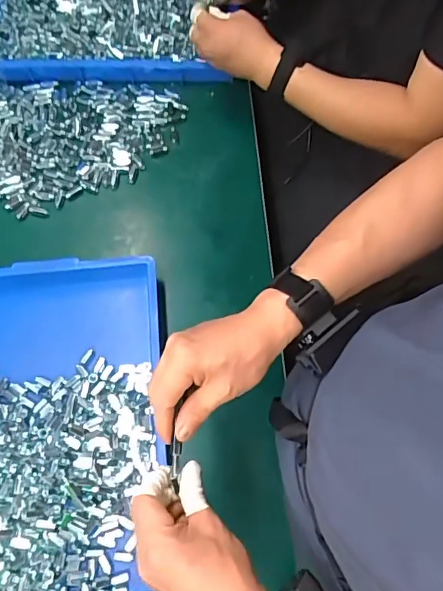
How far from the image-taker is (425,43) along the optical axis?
58.9 cm

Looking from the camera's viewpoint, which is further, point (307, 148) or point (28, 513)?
point (307, 148)

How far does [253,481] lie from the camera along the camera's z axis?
584 mm

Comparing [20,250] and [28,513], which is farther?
[20,250]

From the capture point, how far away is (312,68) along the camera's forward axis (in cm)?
63.8

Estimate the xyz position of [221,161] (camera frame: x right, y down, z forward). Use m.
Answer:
(0.000, -0.214, 0.769)

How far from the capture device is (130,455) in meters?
0.578

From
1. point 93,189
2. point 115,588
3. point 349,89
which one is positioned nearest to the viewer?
point 115,588

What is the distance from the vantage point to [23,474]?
56.1 cm

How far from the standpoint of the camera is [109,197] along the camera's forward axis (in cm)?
71.8

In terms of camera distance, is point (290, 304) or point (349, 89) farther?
point (349, 89)

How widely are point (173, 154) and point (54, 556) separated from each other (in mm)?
571

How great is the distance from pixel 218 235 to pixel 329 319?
1.046ft

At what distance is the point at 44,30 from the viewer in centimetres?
78.5

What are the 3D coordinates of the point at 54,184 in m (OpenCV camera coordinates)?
(-0.250, -0.167, 0.716)

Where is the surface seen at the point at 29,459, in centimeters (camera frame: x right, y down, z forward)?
(-23.2, 19.7, 56.8)

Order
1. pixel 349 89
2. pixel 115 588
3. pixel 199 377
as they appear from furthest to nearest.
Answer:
pixel 349 89 > pixel 115 588 > pixel 199 377

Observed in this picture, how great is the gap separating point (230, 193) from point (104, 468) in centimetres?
43.8

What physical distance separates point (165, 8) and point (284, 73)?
285 millimetres

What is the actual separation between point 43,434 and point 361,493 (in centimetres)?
40.4

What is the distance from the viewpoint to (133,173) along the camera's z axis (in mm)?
732

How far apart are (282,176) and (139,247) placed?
27.5 cm

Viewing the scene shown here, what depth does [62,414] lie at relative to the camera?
1.956 ft
